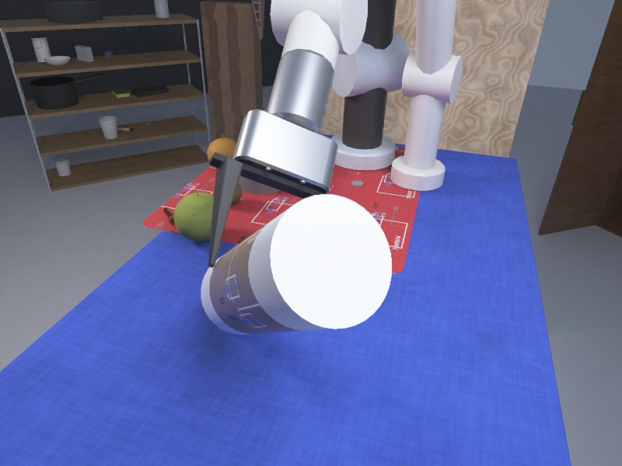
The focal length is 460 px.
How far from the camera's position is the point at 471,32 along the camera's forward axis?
1.046 meters

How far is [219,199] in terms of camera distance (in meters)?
0.380

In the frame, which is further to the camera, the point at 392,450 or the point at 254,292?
the point at 392,450

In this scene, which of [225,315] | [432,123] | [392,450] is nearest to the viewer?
[225,315]

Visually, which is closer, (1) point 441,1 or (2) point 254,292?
(2) point 254,292

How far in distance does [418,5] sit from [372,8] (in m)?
0.126

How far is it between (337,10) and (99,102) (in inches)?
91.50

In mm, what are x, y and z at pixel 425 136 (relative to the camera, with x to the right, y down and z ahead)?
(194, -163, 774)

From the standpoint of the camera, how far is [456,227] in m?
0.708

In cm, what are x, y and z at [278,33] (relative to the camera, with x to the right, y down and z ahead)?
(-3.4, -21.0, 48.2)

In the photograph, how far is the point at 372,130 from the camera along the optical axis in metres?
0.866

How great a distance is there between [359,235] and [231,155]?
616mm

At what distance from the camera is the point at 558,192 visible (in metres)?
2.018

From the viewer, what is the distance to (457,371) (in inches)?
18.25

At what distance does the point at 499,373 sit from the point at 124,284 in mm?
443

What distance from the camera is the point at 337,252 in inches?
10.14

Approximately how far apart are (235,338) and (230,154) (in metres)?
0.432

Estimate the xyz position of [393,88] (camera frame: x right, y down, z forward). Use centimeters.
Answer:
(15.2, -26.7, 84.8)

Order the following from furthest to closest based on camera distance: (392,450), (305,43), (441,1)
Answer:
1. (441,1)
2. (305,43)
3. (392,450)

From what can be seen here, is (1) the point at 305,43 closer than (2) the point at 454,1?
Yes

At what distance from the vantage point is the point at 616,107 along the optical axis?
187.1cm

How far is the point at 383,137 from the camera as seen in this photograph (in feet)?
3.087

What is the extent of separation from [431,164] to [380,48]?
0.716 ft
